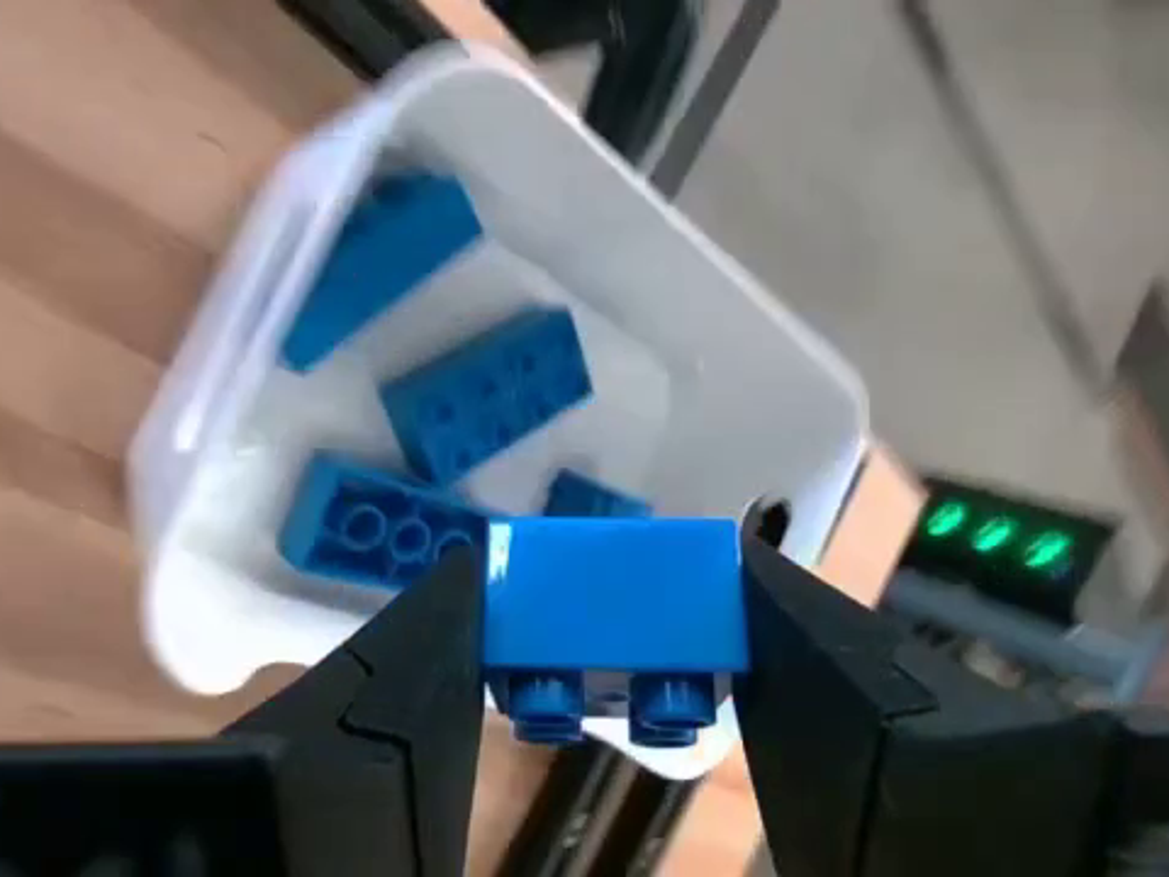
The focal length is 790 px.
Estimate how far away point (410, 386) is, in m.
0.248
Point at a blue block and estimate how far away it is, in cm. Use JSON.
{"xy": [495, 388], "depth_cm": 25.1}
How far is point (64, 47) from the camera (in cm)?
18.6
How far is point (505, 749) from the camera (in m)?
0.318
